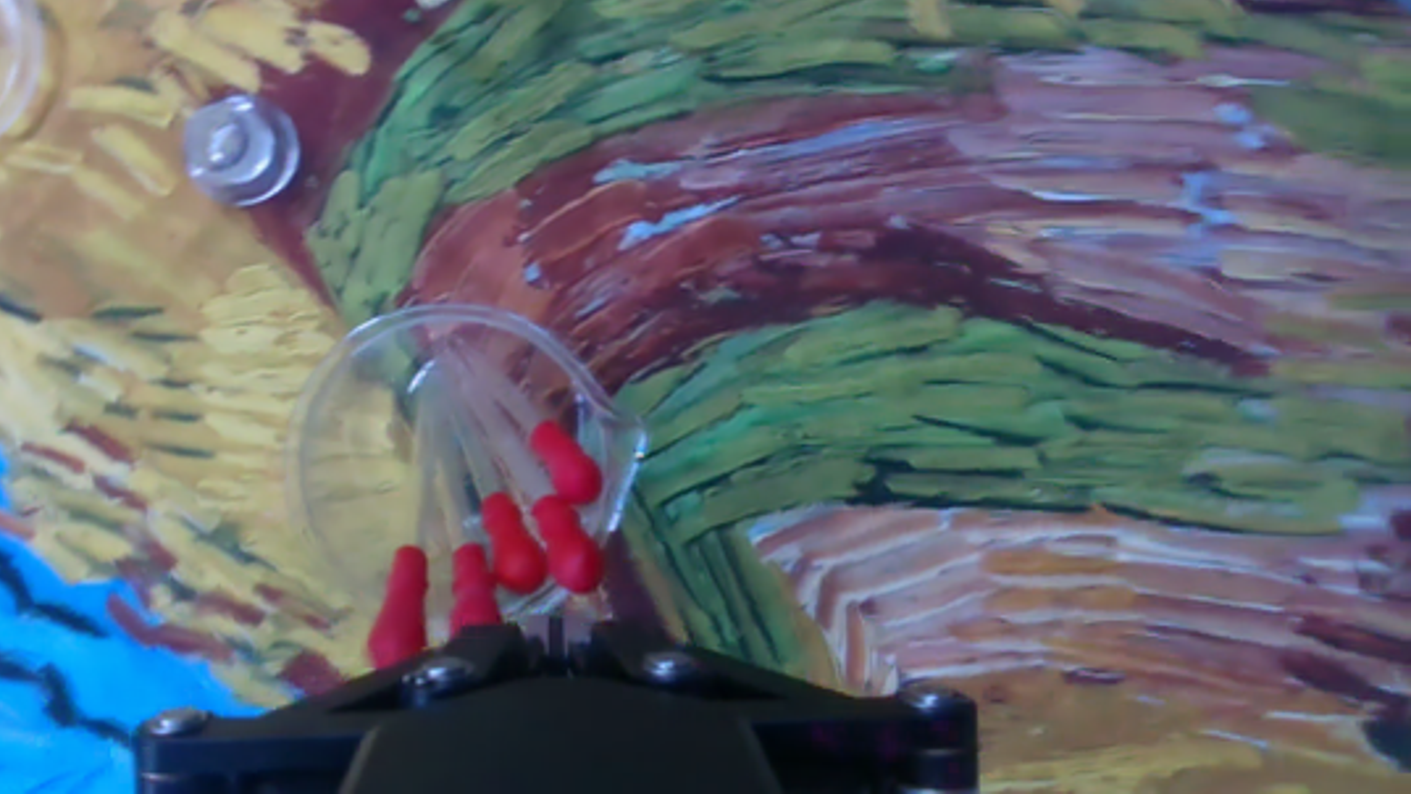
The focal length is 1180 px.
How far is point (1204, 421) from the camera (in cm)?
40.3
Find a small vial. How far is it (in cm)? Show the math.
Location: (243, 151)
Endpoints: (185, 151), (300, 151)
Span in pixels = 300 - 185 = 115 px
True span ≈ 4.0 cm
Distance from the camera = focal length × true span / span in pixels = 1180 × 4.0 / 115 = 41.0 cm
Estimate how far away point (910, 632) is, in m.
0.407
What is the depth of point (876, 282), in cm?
40.5
